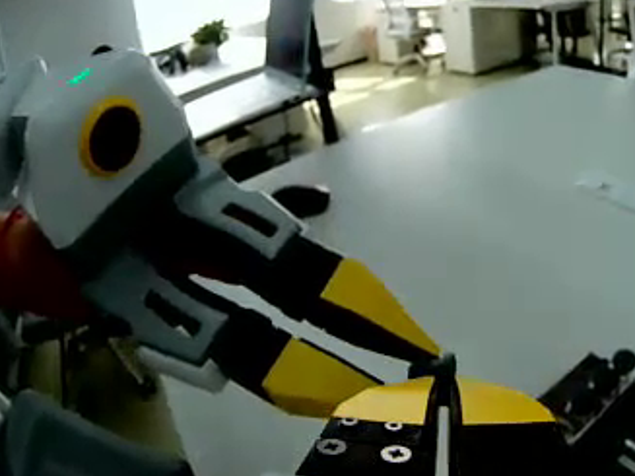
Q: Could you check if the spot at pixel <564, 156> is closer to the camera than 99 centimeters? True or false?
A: True.
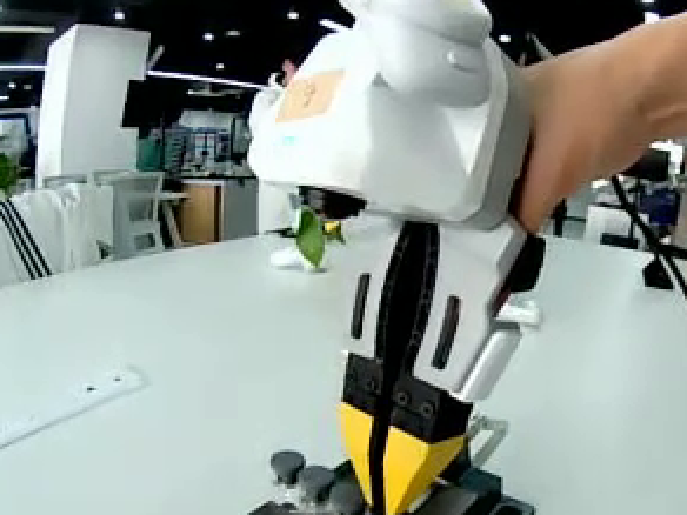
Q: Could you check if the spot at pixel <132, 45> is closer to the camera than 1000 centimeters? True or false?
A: True.
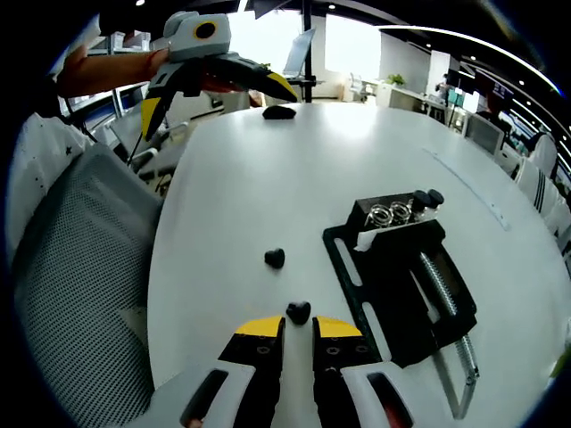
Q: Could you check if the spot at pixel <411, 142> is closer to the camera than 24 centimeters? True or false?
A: False.
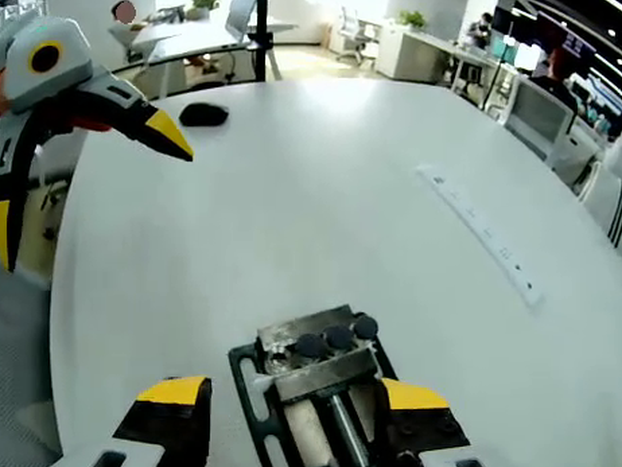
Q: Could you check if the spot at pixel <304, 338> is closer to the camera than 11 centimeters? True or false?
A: False.
